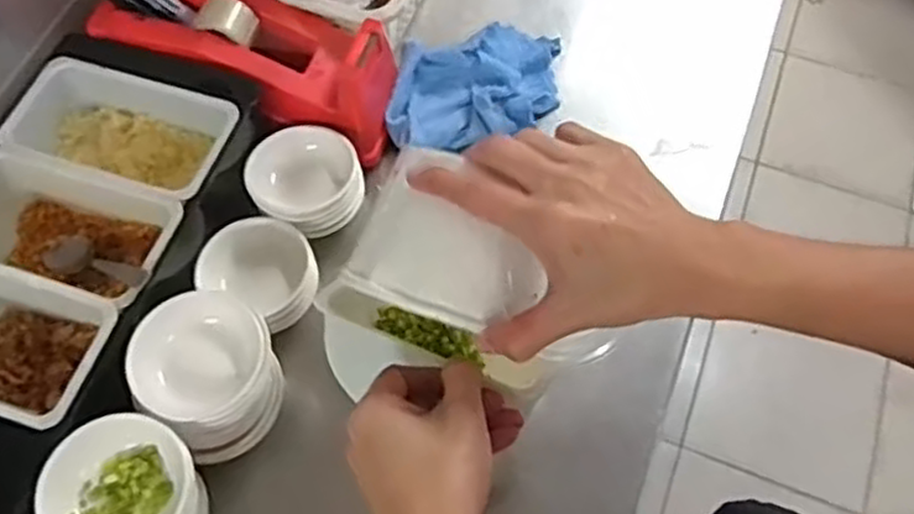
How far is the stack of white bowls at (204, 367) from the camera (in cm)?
47.3
